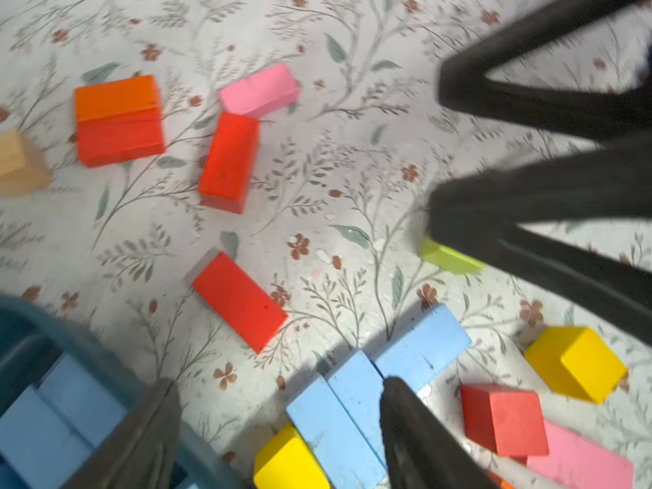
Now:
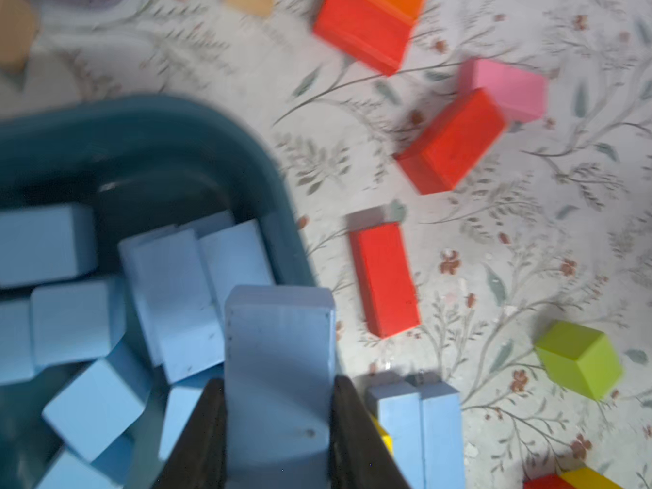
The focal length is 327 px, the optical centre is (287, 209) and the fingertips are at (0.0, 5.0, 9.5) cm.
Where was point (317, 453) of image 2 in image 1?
out of view
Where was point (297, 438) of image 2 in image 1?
out of view
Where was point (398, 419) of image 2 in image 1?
[317, 413]
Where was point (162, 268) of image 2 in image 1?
[20, 434]
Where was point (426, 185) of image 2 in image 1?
[232, 207]
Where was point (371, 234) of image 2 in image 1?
[206, 276]
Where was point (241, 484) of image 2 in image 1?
out of view
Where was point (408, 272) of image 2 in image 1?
[257, 284]
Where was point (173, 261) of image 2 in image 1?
[26, 422]
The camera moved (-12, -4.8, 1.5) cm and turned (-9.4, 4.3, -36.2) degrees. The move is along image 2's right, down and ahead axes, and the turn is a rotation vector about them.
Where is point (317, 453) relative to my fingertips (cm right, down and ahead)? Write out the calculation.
Match in image 1: out of view, so can't triangulate
Depth by eye: about 7.6 cm
Right of the camera: about 0.7 cm
Down from the camera: about 5.4 cm
From the fingertips = (right, down, depth) - fingertips = (0.7, 5.4, 7.6) - (0.0, 5.0, 9.5) = (0.7, 0.4, -1.9) cm
Between the fingers? yes
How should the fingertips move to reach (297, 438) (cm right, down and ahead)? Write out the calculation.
Match in image 1: out of view, so can't triangulate
Depth by eye: about 7.7 cm
Right of the camera: about 0.2 cm
Down from the camera: about 5.0 cm
From the fingertips = (right, down, depth) - fingertips = (0.2, 5.0, 7.7) - (0.0, 5.0, 9.5) = (0.2, 0.0, -1.8) cm
Between the fingers? yes
